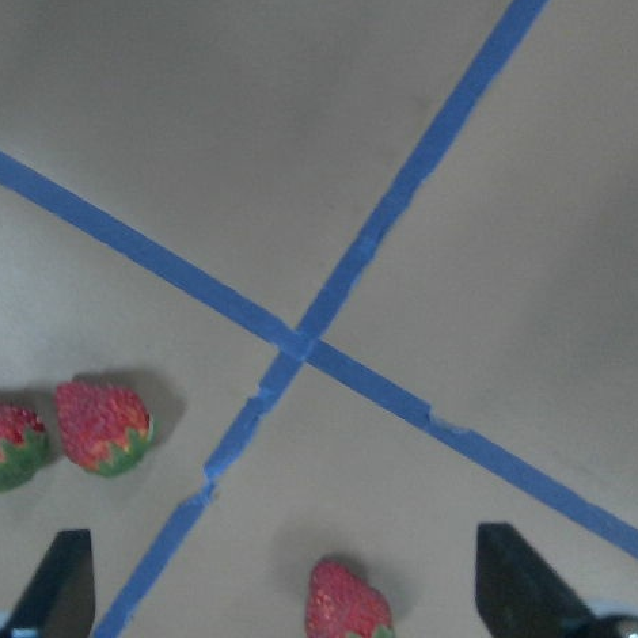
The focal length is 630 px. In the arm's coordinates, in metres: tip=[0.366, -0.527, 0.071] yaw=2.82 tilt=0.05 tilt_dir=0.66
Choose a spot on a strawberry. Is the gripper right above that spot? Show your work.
Strawberry: pixel (344, 610)
Where the gripper would land: (273, 439)
Error right in the picture ≈ 0.024 m
Error up in the picture ≈ -0.055 m
Picture right, in the arm's axes = (cos(yaw), sin(yaw)) = (cos(2.82), sin(2.82)) = (-0.949, 0.316)
Picture up, in the arm's axes = (-sin(yaw), cos(yaw)) = (-0.316, -0.949)
Move = error right · picture right + error up · picture up = 0.024 · (-0.949, 0.316) + (-0.055) · (-0.316, -0.949) = (-0.005, 0.060) m
Target = tip + move = (0.366, -0.527) + (-0.005, 0.060) = (0.361, -0.467) m
Distance to move = √((-0.005)² + 0.060²) = 0.060 m
Lined up (within 0.02 m)? 0.060 ≥ 0.02, so no
